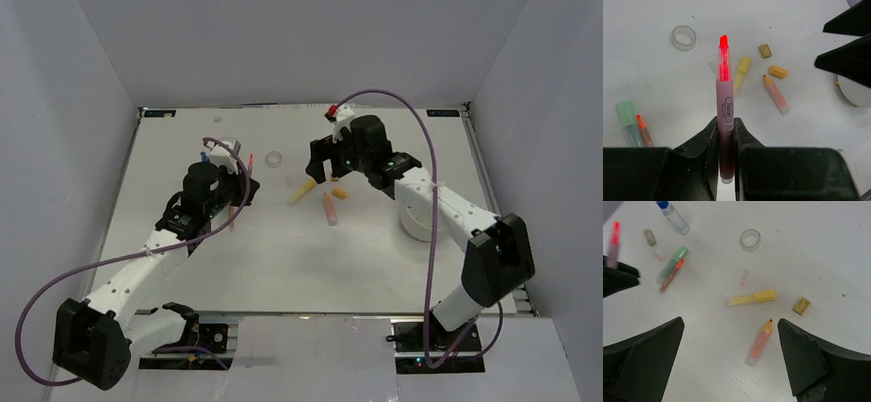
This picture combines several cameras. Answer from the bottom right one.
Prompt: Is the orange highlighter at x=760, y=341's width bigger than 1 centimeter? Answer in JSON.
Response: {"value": true}

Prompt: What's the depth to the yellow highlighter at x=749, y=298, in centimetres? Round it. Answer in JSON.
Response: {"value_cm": 36}

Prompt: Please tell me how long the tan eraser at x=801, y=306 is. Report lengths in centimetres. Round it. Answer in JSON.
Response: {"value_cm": 4}

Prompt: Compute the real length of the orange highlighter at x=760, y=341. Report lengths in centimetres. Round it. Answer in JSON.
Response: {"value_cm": 11}

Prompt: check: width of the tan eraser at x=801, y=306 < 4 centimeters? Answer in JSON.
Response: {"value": true}

